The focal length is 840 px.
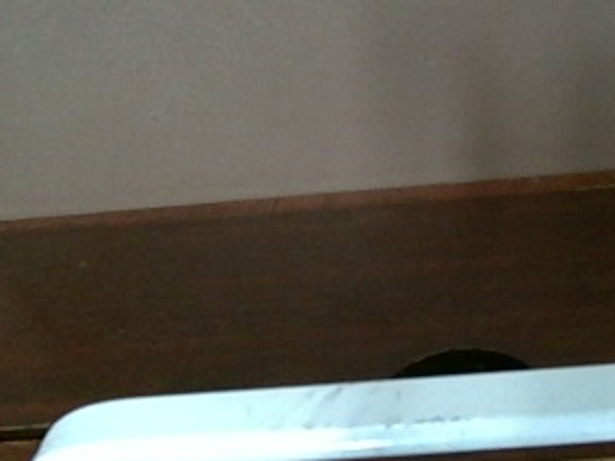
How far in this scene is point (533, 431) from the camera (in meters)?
0.136

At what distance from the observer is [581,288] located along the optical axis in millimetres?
222

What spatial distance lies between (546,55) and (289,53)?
83 millimetres

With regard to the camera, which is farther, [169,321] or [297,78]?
[297,78]

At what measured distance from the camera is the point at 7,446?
206mm

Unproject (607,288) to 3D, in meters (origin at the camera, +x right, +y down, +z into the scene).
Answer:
(0.082, 0.016, 0.219)

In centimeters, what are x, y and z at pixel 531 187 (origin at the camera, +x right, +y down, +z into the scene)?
(7.7, -1.5, 27.9)

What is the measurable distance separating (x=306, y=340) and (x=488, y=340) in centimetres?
4.8

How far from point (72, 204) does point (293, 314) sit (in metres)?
0.117

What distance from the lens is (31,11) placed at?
279mm

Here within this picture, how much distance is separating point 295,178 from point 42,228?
0.299 feet

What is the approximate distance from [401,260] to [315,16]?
8.2cm

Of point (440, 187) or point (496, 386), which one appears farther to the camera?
point (440, 187)

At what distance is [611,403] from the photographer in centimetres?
13.5

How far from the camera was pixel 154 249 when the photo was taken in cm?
28.2

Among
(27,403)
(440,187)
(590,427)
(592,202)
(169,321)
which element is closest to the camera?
(590,427)

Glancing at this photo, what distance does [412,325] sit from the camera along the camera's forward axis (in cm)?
22.1

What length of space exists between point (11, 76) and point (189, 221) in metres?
0.073

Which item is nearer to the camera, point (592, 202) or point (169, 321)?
point (169, 321)

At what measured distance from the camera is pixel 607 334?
0.663 feet

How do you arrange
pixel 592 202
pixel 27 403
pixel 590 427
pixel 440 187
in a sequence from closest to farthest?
pixel 590 427 → pixel 27 403 → pixel 592 202 → pixel 440 187

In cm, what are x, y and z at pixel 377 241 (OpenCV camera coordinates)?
(2.3, 0.3, 26.3)

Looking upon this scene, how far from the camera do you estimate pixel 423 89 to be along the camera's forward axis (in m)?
0.276
